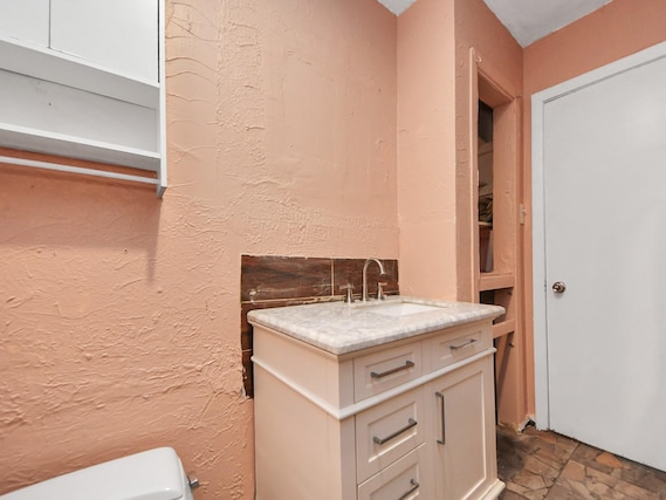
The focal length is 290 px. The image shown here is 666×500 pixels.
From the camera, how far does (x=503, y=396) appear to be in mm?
1890

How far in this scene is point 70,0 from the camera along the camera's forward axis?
83cm

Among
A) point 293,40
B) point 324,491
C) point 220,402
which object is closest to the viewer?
point 324,491

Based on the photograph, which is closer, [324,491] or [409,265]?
[324,491]

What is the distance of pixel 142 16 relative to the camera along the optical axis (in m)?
0.91

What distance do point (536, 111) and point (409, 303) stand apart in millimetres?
1582

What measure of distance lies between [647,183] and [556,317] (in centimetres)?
87

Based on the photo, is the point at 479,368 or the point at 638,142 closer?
the point at 479,368

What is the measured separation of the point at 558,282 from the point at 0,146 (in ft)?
8.32

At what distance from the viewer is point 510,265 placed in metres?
1.89

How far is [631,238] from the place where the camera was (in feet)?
4.96

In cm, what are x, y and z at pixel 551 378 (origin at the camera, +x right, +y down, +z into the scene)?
(139, 82, 180)

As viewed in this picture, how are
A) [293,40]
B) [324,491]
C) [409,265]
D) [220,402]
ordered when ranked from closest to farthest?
[324,491] < [220,402] < [293,40] < [409,265]

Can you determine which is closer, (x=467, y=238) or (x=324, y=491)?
(x=324, y=491)

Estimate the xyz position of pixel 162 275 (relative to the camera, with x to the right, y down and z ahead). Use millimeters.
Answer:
(-579, 88, 1023)

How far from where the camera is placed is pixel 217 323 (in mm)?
1122

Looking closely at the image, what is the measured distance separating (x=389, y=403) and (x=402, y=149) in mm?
1402

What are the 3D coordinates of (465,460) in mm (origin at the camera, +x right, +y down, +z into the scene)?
(487, 772, 1054)

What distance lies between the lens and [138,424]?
97cm

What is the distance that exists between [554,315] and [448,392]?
4.17 feet

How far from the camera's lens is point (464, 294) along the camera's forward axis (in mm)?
1492

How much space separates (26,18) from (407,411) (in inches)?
58.9

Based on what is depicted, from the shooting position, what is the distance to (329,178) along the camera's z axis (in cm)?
147
